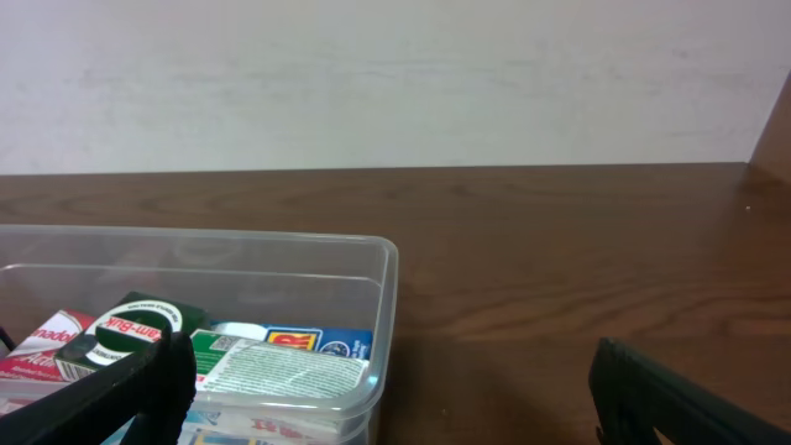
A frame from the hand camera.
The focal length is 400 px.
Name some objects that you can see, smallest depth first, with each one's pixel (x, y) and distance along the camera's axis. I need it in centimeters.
red and white box: [32, 359]; 25.6 cm
green box: [137, 322]; 25.9 cm
blue and yellow box: [345, 343]; 27.7 cm
clear plastic bin: [304, 279]; 30.4 cm

